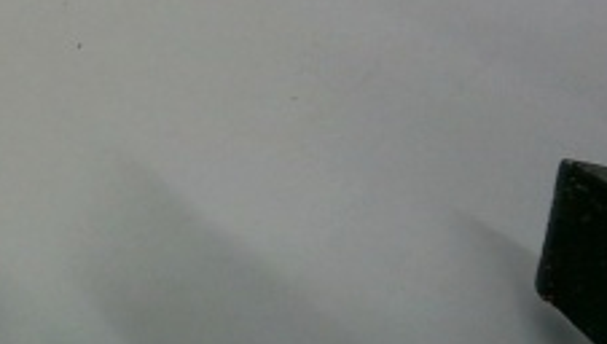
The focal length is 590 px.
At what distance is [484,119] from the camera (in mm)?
129

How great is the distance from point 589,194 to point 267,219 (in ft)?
0.190

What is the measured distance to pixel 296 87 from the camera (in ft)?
0.444

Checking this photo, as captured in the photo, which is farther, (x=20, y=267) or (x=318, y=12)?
(x=318, y=12)

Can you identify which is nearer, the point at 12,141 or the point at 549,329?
the point at 549,329

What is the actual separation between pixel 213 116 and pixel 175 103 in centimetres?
1.0

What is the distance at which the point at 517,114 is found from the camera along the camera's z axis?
0.423 feet

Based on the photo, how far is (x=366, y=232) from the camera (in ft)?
0.386

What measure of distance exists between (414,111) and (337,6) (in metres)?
0.036

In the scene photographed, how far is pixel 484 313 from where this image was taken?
0.110 metres

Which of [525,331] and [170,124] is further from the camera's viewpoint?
[170,124]

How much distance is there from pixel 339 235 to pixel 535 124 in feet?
0.151

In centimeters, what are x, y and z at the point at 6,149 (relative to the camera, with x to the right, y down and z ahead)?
(-7.2, -0.5, 13.2)

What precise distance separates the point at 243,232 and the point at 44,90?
2.62 inches

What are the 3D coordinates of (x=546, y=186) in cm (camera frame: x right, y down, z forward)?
(4.5, 0.3, 12.1)

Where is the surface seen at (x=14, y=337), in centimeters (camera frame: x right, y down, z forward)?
(-5.7, 3.3, 11.0)

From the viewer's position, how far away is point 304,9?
147 mm

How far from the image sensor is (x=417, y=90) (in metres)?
0.133

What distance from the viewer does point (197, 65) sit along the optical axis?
0.140 metres

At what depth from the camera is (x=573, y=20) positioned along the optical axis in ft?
0.458

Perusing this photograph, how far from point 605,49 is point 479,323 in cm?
6.8
